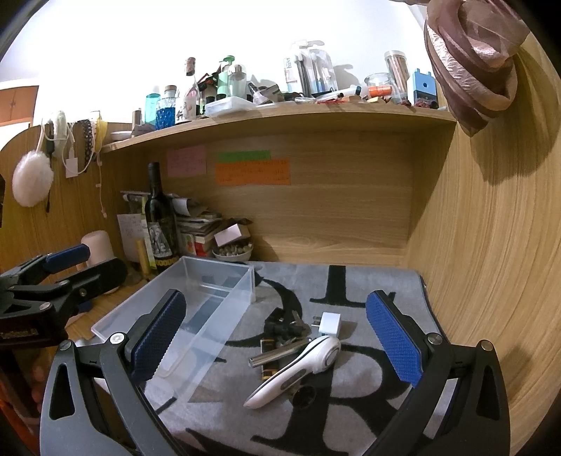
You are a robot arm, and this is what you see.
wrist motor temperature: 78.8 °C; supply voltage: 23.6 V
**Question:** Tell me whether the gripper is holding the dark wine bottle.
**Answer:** No, it isn't.

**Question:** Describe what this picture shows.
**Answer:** A pair of black gripper fingers reaches toward a white bin and a small pile of objects on a patterned cloth, with a wooden shelf full of bottles and other clutter behind.

**Question:** How far is the point at <277, 353> located from the point at <329, 323> in centimetres? Format: JSON
**Answer:** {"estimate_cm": 9.3}

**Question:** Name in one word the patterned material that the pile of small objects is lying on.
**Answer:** Cloth

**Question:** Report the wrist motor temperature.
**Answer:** 78.8 °C

